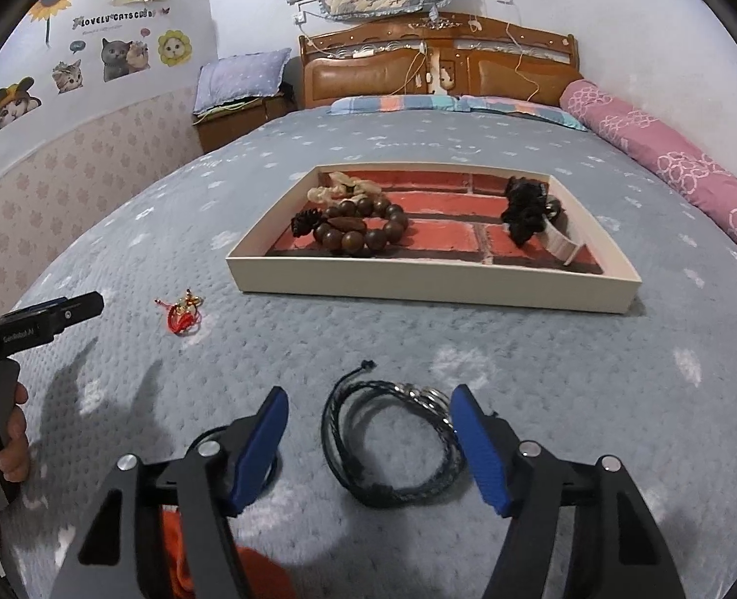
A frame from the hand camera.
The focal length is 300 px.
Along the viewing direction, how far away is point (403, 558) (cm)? About 9.2 centimetres.
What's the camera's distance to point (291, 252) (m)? About 0.280 metres.
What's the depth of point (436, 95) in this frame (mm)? About 1207 millimetres.
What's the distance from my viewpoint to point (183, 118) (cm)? About 146.9 centimetres.
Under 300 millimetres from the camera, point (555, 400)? Yes.
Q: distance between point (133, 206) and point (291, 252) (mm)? About 640 millimetres.
